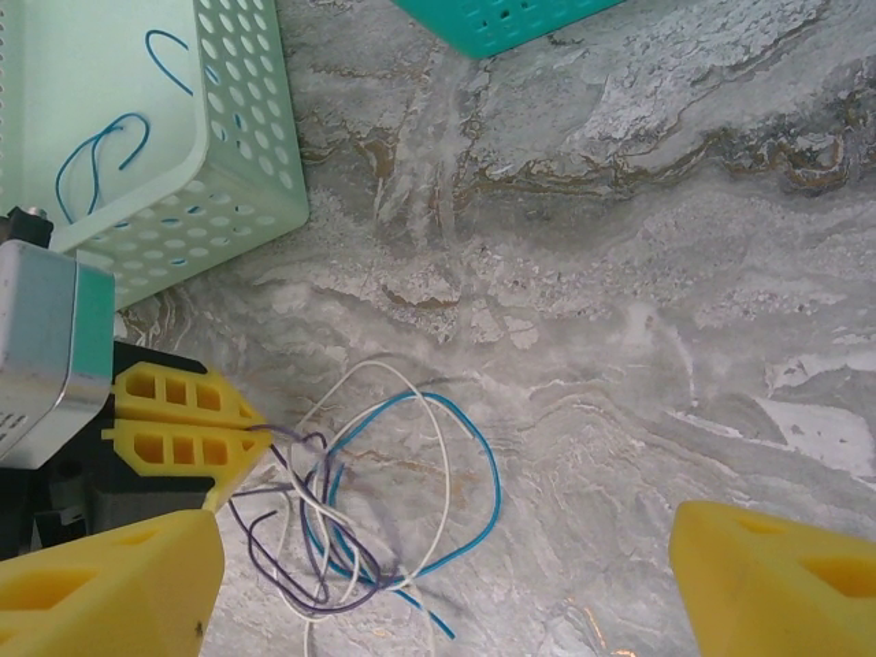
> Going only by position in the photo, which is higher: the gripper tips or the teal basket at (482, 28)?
the teal basket at (482, 28)
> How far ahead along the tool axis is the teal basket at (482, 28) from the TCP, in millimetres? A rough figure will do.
190 millimetres
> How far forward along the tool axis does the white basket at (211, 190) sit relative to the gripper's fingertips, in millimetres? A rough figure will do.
156 millimetres
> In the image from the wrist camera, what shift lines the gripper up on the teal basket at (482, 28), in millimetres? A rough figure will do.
right 18 millimetres, up 92 millimetres
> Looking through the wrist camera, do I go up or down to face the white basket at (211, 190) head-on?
up
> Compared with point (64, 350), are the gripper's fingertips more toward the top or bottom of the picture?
bottom
